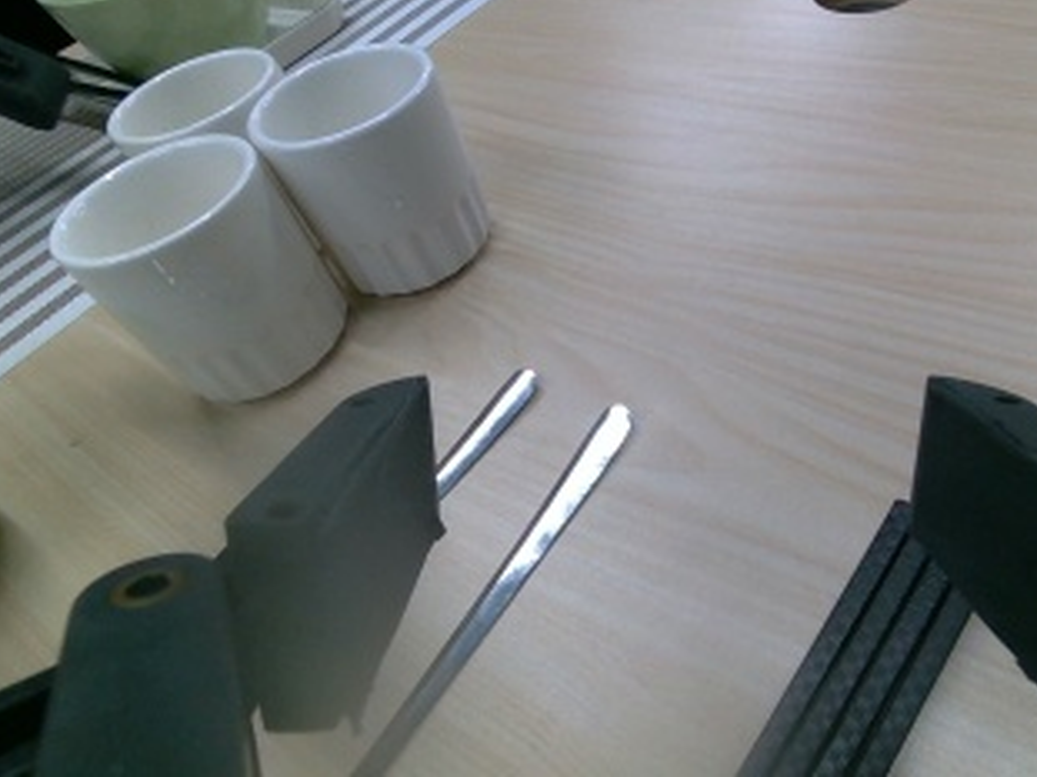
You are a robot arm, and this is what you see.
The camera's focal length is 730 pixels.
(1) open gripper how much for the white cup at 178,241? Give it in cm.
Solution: 5.8 cm
